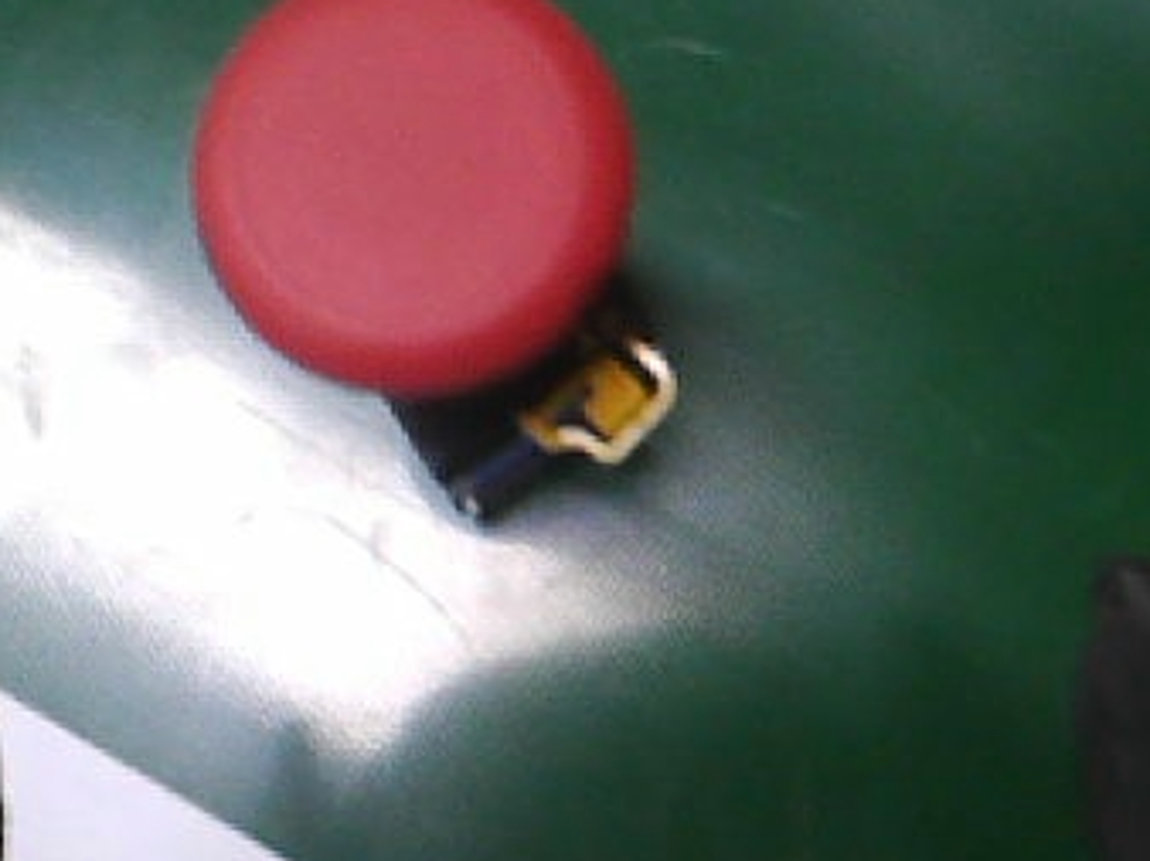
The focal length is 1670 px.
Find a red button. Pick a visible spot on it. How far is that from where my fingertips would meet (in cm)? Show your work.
Where the fingertips would meet: pixel (563, 713), depth ~ 11.7 cm
Red button: pixel (413, 175), depth ~ 14.5 cm
Ahead = object depth - fingertip depth = 14.5 - 11.7 = 2.8 cm
Right of the fingertips ~ -1.2 cm
Down from the fingertips ~ -3.9 cm
Total distance = sqrt(ahead**2 + right**2 + down**2) = sqrt(2.8**2 + (-1.2)**2 + (-3.9)**2) = 4.9 cm
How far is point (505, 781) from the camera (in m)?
0.200
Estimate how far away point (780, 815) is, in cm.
19.8
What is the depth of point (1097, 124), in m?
0.215
